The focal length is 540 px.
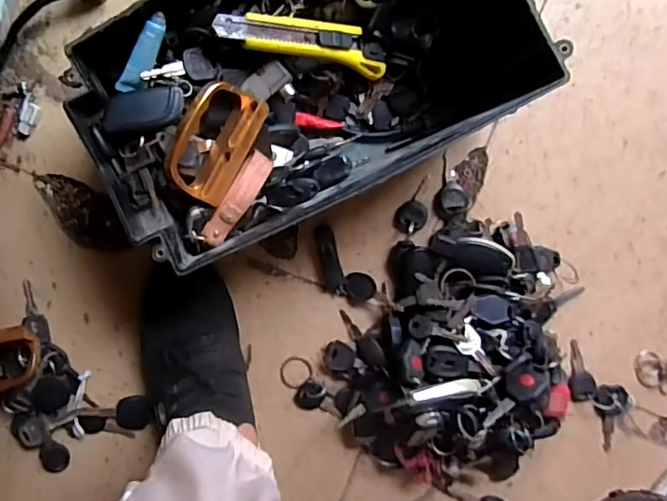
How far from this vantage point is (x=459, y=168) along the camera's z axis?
55.7 centimetres

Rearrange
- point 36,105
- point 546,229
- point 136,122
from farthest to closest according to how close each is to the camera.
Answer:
point 546,229, point 36,105, point 136,122

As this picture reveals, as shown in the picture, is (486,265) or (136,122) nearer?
(136,122)

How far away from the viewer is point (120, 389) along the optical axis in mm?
528

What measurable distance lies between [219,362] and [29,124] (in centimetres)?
29.5

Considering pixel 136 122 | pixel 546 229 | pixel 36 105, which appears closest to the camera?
pixel 136 122

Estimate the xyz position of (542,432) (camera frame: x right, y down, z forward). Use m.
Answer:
(0.184, 0.164, 0.545)

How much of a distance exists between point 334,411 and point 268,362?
8.3 centimetres

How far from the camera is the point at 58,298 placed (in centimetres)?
51.1

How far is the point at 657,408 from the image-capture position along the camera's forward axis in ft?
2.003

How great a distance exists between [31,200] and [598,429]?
2.008ft

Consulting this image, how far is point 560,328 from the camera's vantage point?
0.586 m

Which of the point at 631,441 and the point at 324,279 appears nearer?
the point at 324,279

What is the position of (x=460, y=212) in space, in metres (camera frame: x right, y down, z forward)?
(0.120, -0.038, 0.559)

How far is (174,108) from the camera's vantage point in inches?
16.15

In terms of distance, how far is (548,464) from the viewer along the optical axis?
0.600m

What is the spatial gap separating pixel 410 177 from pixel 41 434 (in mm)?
445

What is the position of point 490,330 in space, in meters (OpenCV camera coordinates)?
(0.136, 0.070, 0.525)

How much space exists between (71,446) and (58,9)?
438 millimetres

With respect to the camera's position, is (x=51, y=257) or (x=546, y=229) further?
(x=546, y=229)

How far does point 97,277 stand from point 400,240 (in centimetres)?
30.5

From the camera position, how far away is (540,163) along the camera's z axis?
569mm

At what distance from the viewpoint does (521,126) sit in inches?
21.99
